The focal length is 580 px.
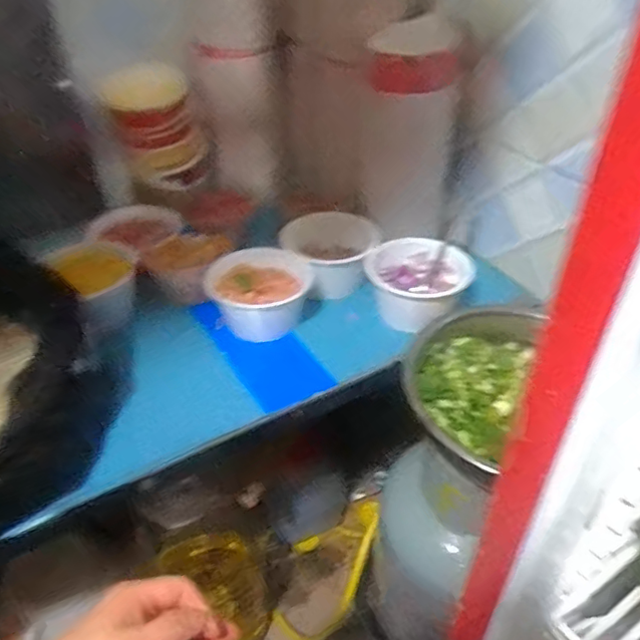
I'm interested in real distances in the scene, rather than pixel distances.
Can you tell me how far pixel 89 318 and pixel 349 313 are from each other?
0.425 metres

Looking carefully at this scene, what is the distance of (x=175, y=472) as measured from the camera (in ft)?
3.079

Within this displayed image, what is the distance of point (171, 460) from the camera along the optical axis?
76.7cm

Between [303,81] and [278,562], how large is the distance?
116.1cm

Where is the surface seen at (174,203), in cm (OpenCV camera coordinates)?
(-31.0, -24.8, 122.2)

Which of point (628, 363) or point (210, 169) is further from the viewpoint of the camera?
point (210, 169)

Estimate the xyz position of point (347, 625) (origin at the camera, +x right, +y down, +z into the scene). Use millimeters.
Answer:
(63, 694, 1309)

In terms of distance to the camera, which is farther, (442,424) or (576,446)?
(442,424)

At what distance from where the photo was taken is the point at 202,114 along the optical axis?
3.728 ft

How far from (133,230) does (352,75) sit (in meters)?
0.495

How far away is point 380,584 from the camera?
116.2 centimetres

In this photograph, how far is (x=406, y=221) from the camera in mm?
1214

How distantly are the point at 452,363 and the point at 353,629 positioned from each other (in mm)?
740

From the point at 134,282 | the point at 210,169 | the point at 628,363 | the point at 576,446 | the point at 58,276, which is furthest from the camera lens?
the point at 210,169

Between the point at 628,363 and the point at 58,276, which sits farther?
the point at 58,276

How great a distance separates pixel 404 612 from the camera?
3.777 feet

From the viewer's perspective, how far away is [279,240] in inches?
43.77

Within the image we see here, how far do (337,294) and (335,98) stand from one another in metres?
0.395

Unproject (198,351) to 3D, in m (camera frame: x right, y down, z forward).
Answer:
(-0.198, 0.051, 0.934)

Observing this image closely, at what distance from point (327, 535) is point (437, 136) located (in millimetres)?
1026

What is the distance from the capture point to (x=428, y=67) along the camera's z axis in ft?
3.299

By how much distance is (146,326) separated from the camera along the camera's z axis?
89.3 centimetres

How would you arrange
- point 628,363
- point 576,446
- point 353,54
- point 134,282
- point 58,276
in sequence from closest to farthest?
point 628,363 → point 576,446 → point 58,276 → point 134,282 → point 353,54
